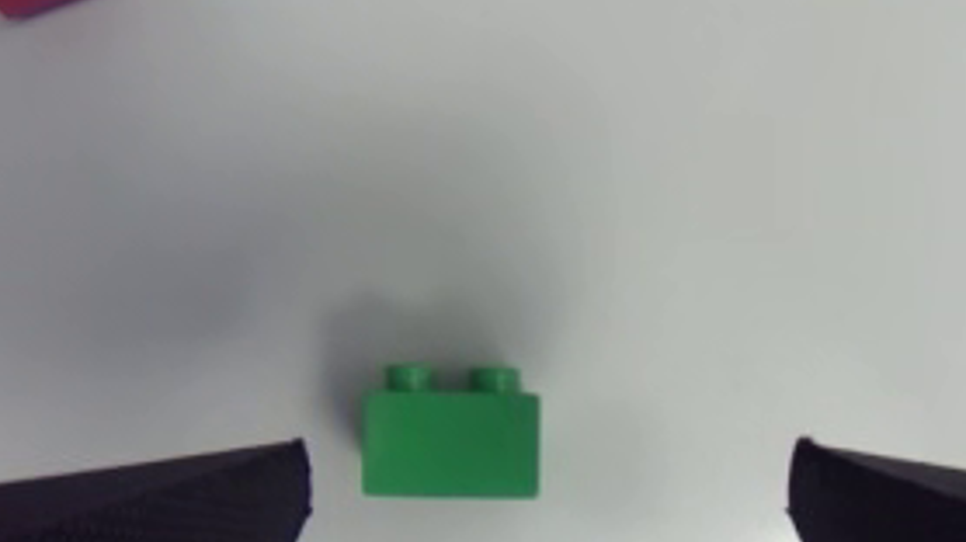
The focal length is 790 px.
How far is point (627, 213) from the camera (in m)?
0.18
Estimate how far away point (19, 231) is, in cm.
15.8
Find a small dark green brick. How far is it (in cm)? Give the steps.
Position in the image: (446, 429)
Opposite edges: (359, 430), (540, 430)
Size in pixels = 540 - 359 = 181 px
Physical size ≈ 3.2 cm
Distance = focal length × physical size / size in pixels = 790 × 3.2 / 181 = 14.0 cm
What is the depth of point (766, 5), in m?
0.19
